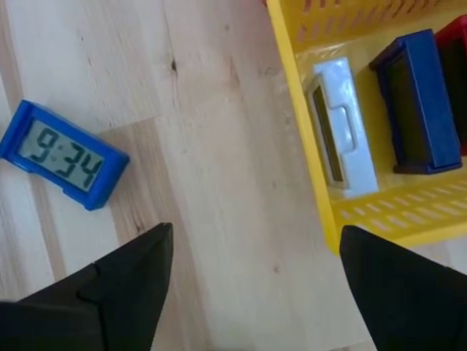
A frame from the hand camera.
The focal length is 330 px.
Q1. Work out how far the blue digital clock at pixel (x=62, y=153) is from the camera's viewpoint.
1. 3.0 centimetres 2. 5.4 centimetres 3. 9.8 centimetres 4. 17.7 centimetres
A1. 4

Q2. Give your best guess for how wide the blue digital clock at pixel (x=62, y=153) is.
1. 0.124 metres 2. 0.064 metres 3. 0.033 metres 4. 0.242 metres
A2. 3

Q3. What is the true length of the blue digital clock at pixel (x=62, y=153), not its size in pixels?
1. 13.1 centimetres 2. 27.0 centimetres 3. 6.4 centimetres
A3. 3

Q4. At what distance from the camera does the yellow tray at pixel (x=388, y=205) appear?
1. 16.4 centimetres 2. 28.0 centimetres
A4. 1

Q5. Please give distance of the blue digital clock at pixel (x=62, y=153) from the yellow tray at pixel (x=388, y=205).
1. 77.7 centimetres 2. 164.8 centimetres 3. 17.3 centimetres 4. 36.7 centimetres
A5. 3

